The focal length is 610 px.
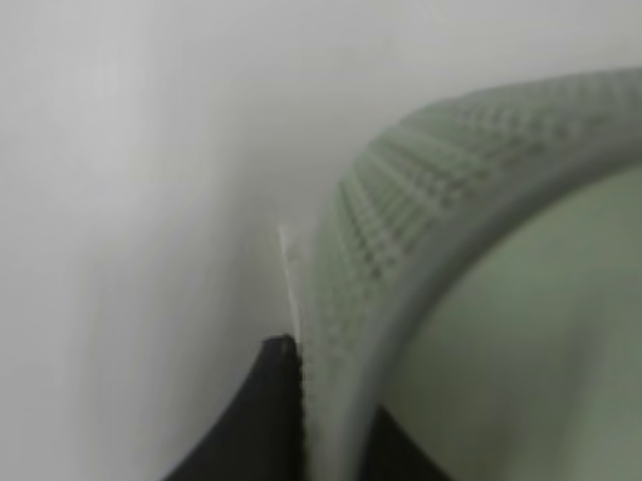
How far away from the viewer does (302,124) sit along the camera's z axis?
214 mm

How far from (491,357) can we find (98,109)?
14.4 centimetres

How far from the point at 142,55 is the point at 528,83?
0.134 metres

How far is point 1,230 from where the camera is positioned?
20.4 cm

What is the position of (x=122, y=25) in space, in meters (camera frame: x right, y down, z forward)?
(-0.065, -0.070, 0.198)

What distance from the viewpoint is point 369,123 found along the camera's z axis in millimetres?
218

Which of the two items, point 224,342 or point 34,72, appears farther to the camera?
point 224,342

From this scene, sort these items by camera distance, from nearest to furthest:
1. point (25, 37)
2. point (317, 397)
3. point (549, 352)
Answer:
point (317, 397) < point (549, 352) < point (25, 37)

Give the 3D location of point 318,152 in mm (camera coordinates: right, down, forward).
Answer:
(-1, -31, 217)

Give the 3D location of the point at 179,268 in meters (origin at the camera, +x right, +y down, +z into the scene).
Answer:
(-0.050, 0.010, 0.217)

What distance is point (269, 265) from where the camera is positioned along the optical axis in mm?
223

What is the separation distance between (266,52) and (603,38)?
0.122 meters

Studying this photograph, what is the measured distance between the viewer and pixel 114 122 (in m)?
0.203

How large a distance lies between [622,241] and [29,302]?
0.606ft

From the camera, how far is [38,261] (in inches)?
8.21

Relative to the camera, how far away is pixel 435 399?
15.7cm

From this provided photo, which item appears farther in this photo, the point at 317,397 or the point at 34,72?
the point at 34,72

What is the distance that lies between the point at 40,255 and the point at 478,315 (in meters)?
0.145

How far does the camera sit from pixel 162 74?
0.203 m

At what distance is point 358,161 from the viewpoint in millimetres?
215

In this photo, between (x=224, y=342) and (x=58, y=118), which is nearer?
(x=58, y=118)

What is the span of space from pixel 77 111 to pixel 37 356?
8.7 cm

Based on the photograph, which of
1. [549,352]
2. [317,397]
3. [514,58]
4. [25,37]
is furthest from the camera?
[514,58]
